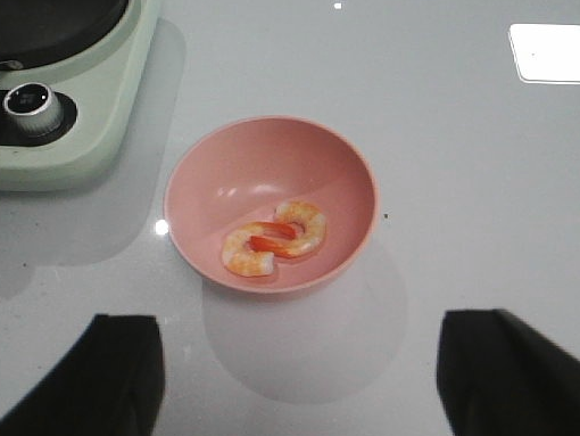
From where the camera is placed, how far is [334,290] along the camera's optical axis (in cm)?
38.6

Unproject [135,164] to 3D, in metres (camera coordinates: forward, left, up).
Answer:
(0.444, 0.122, 0.042)

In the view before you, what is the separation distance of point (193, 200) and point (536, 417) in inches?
12.30

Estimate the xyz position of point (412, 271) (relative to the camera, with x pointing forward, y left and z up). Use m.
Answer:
(0.392, -0.085, -0.037)

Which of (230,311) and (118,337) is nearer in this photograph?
(118,337)

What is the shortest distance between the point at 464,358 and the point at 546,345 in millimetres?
13

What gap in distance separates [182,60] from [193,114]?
6.7 centimetres

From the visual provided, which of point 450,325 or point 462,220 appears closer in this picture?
point 450,325

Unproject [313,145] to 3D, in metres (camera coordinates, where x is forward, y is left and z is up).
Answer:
(0.394, -0.016, 0.052)

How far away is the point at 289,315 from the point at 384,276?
0.072 metres

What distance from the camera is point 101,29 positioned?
423 millimetres

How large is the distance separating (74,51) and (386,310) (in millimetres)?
294

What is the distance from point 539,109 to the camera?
473 millimetres

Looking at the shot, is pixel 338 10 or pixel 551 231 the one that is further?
pixel 338 10

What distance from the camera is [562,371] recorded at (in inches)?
3.35

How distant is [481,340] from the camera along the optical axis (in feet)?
0.323

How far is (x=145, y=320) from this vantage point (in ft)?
0.328

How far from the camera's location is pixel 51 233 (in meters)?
0.411

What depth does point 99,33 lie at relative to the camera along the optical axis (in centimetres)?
42.3

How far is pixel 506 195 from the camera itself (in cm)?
42.7

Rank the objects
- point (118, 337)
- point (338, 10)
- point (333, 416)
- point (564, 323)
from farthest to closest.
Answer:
point (338, 10) > point (564, 323) > point (333, 416) > point (118, 337)

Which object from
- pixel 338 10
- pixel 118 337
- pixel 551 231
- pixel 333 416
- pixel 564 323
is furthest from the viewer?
pixel 338 10

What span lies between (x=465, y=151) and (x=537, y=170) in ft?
0.182
